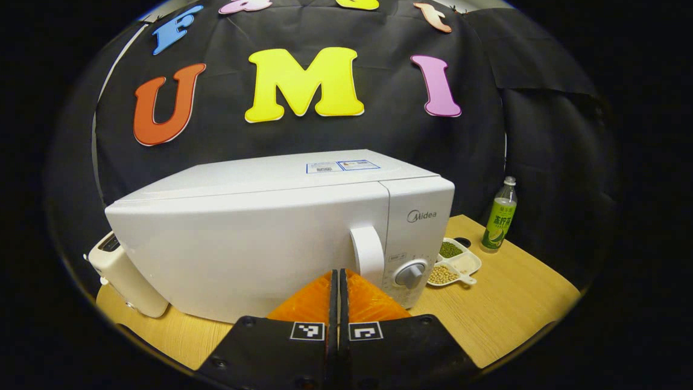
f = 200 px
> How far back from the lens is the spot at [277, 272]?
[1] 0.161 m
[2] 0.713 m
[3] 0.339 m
1
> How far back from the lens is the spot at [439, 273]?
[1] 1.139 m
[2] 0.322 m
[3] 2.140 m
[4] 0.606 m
2
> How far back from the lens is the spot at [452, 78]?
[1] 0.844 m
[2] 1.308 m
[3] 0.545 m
3
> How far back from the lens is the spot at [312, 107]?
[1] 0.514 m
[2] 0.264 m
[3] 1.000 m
1
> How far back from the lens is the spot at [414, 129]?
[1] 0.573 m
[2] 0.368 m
1
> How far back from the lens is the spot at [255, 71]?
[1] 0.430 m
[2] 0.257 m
1
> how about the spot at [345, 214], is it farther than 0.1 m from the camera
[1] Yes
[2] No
1
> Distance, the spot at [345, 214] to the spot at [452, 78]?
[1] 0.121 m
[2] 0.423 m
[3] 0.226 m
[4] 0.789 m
4
